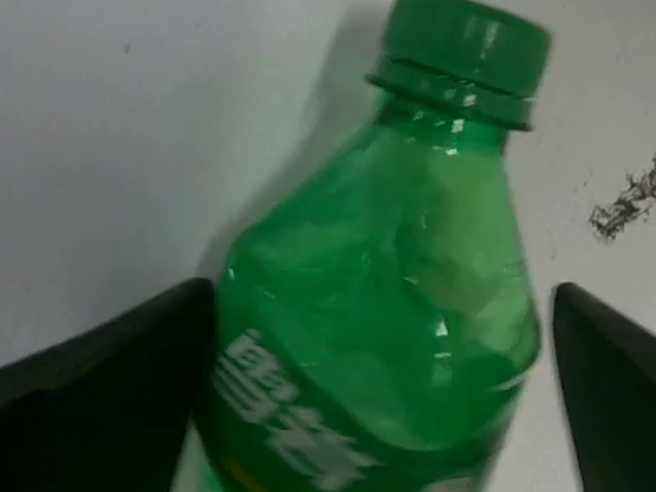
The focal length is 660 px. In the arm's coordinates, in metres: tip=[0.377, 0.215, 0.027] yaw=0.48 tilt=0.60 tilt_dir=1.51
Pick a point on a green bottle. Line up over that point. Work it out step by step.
Green bottle: pixel (380, 323)
Going straight down, the gripper lands at: (378, 294)
Error right in the image ≈ -0.011 m
Error up in the image ≈ 0.016 m (as if seen from straight overhead; perspective puts the point's pixel below the landing spot)
Image right, in the arm's axes = (cos(yaw), sin(yaw)) = (cos(0.48), sin(0.48)) = (0.887, 0.462)
Image up, in the arm's axes = (-sin(yaw), cos(yaw)) = (-0.462, 0.887)
Move = error right × image right + error up × image up = -0.011 × (0.887, 0.462) + 0.016 × (-0.462, 0.887) = (-0.017, 0.009) m
New position = tip + move = (0.377, 0.215) + (-0.017, 0.009) = (0.360, 0.224) m
Distance to move = √((-0.017)² + 0.009²) = 0.019 m
Lined up before the move (within 0.02 m)? 0.019 < 0.02, so yes
